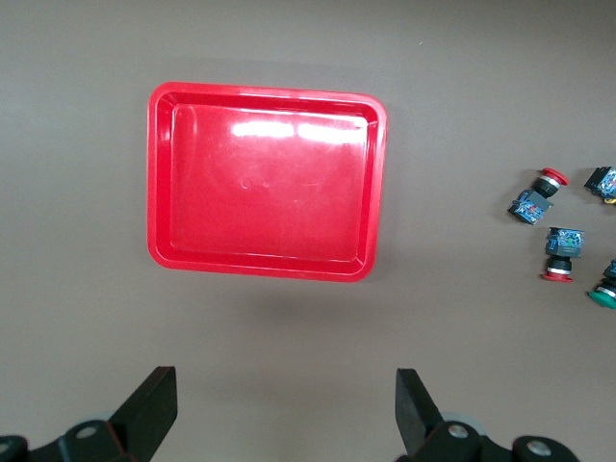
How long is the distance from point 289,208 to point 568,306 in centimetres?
45.5

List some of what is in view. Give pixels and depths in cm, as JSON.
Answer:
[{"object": "red tray", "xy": [268, 268], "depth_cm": 54.2}]

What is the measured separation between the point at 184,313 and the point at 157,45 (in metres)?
0.398

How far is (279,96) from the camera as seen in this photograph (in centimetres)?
50.6

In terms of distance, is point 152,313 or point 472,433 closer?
point 472,433

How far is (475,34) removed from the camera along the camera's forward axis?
1.685 feet

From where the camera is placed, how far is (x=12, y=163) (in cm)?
55.8

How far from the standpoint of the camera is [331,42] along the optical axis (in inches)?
20.49

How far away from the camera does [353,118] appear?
53.4 centimetres

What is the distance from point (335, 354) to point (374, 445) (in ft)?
0.568

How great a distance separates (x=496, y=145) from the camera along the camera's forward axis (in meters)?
0.537

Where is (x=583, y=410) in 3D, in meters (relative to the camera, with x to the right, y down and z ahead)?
(0.438, 0.281, 0.594)

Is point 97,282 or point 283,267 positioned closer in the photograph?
point 283,267

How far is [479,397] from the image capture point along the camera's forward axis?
0.594 meters

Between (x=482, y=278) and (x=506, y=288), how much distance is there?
0.134 feet

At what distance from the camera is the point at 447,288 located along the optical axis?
570 mm

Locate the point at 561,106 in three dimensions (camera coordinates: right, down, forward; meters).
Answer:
(0.357, -0.183, 0.526)
